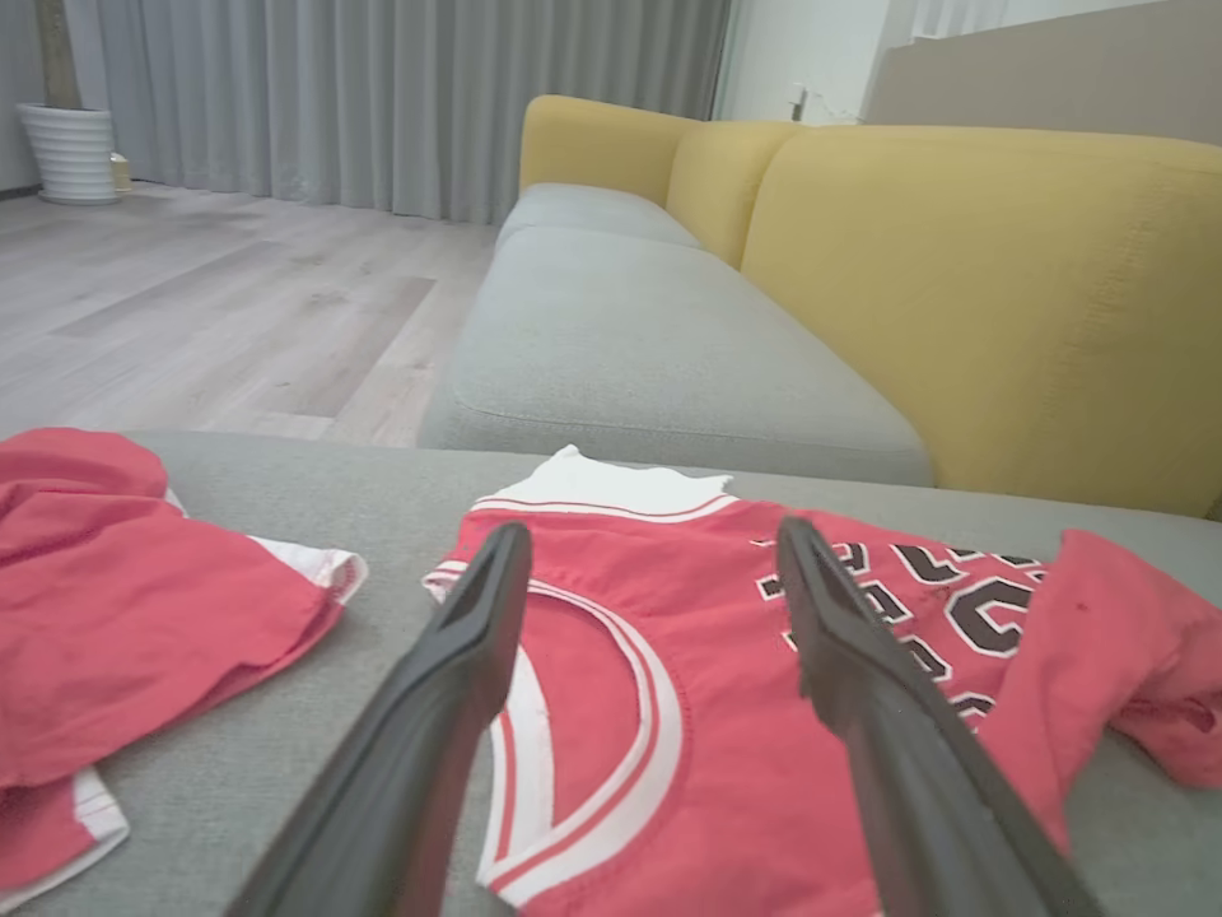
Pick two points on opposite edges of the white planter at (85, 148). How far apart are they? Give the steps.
Physical size ≈ 30.0 cm
Endpoints: (36, 161), (114, 141)
Size in the image = sqrt((114 - 36)^2 + (161 - 141)^2) = 81 px
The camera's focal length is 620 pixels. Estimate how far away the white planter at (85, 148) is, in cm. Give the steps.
Depth = focal length * physical size / size in the image = 620 * 30.0 / 81 = 229.6 cm
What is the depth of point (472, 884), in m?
0.188
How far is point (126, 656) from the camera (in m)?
0.220
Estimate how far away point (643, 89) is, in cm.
325.0
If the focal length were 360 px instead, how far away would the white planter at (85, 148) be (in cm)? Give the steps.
Depth = focal length * physical size / size in the image = 360 * 30.0 / 81 = 133.3 cm
